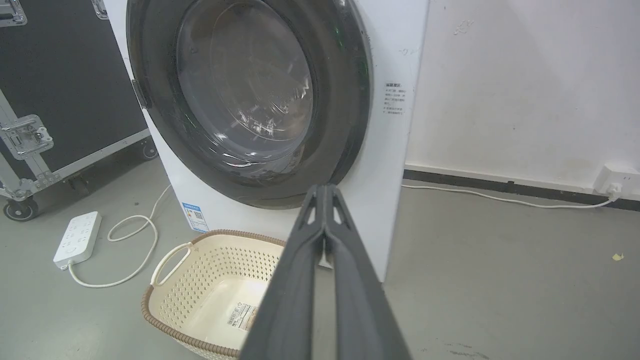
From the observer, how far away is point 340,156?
0.399 metres

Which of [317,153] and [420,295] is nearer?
[317,153]

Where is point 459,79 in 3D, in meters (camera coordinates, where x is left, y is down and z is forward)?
(-0.467, -0.328, 0.798)

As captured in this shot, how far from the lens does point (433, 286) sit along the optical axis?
623mm

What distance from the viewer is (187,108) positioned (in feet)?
1.755

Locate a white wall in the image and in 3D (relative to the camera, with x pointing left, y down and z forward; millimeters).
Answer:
(500, 75), at (-574, -325, 751)

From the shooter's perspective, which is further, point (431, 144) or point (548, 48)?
point (431, 144)

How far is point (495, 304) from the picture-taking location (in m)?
0.572

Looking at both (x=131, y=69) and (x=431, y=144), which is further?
(x=431, y=144)

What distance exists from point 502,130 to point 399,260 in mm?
585

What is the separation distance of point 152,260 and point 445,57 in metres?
1.126

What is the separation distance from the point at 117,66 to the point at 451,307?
1537 mm

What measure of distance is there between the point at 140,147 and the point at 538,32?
5.666 ft

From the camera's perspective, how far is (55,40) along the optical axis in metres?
0.826

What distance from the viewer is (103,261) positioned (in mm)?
744

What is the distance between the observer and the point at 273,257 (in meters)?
0.598

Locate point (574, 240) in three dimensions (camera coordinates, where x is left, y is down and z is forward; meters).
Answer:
(-0.782, 0.190, 0.707)

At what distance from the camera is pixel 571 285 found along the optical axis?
59.1 cm
